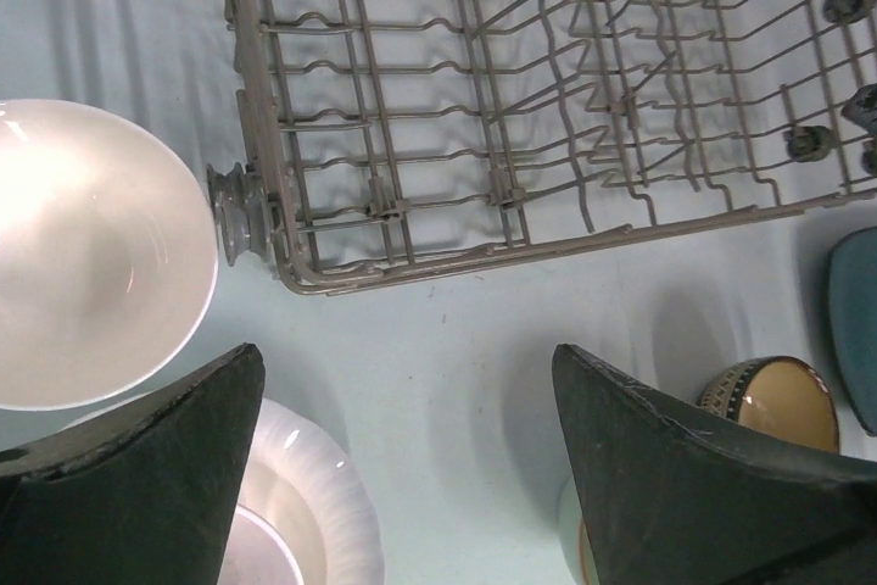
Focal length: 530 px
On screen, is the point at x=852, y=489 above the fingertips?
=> no
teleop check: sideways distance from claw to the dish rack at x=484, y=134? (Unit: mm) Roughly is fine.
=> 53 right
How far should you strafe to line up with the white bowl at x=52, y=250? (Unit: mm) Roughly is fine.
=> 167 left
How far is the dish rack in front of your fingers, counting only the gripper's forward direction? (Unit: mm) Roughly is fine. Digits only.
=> 224
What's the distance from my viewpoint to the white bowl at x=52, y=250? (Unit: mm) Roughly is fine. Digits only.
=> 247
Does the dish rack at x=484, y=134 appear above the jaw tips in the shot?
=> yes
